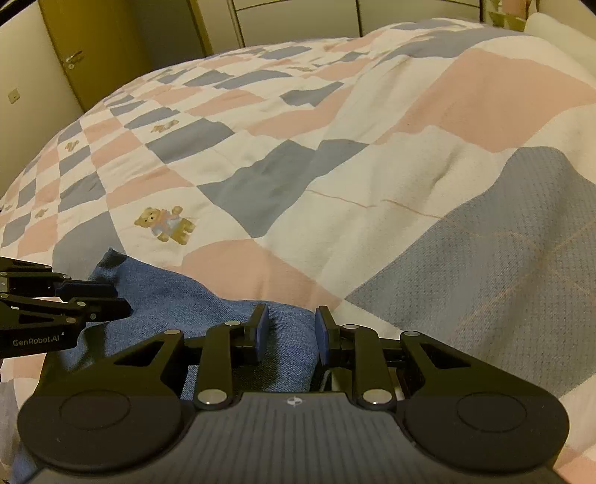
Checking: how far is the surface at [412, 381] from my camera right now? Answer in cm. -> Roughly 6.9 centimeters.
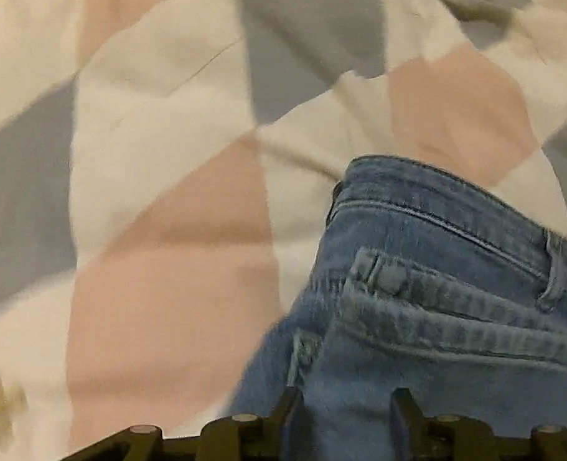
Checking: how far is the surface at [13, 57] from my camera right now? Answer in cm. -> Roughly 27.4 centimeters.
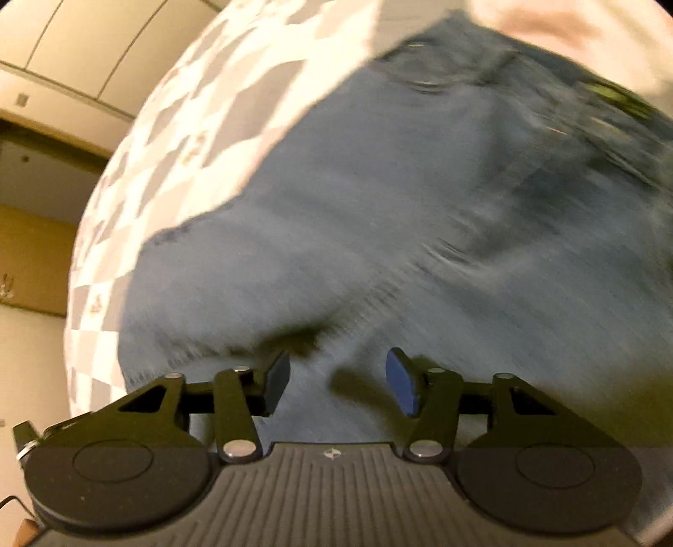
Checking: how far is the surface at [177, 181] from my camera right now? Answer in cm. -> Roughly 47.7 centimeters.
